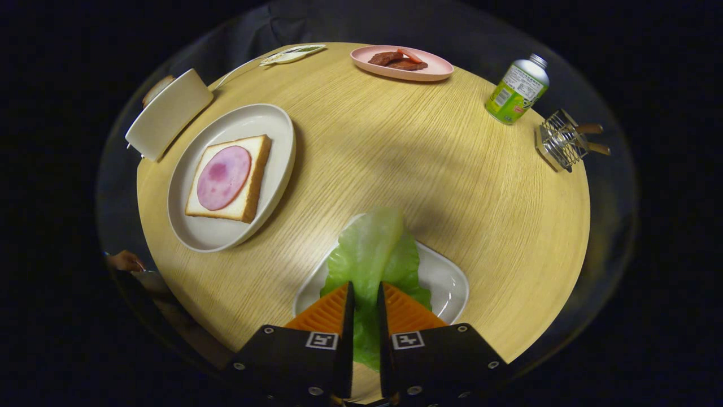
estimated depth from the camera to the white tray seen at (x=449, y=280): 15 cm
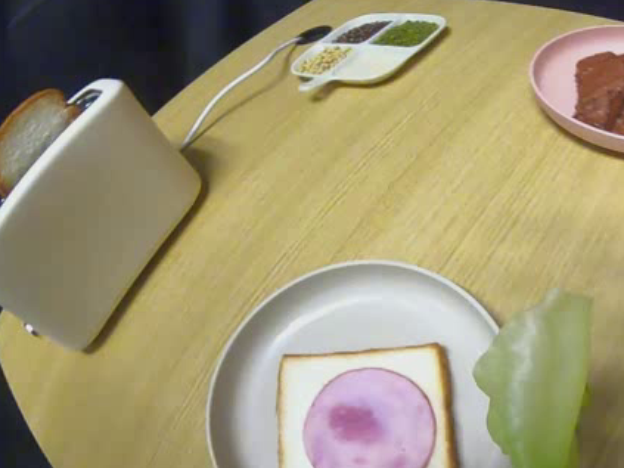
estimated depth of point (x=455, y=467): 21 cm
